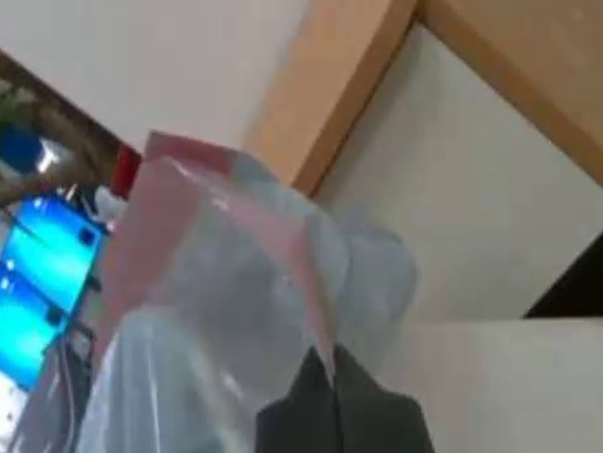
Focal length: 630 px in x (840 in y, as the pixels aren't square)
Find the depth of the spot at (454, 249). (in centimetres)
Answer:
40.7
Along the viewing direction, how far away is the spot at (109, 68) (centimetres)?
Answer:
75.6
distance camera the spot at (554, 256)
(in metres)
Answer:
0.403
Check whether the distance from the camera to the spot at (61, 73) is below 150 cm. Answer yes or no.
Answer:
Yes.
